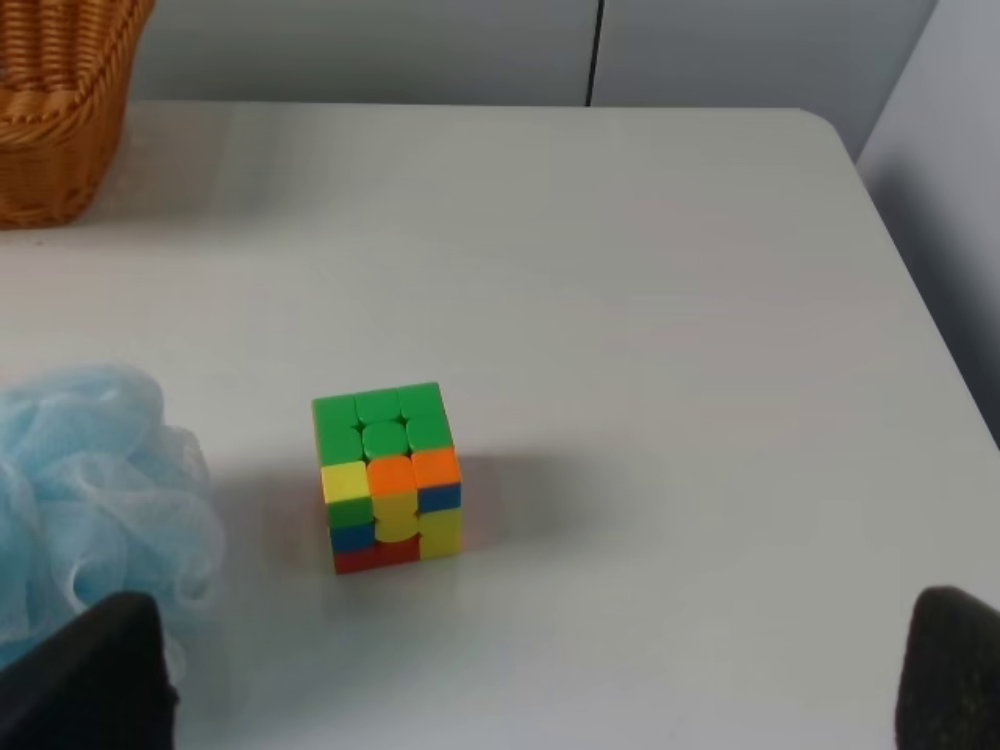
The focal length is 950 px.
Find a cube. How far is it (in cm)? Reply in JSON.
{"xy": [391, 472], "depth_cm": 37.7}
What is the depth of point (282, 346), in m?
0.499
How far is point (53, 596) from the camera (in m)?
0.304
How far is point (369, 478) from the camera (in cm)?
37.4
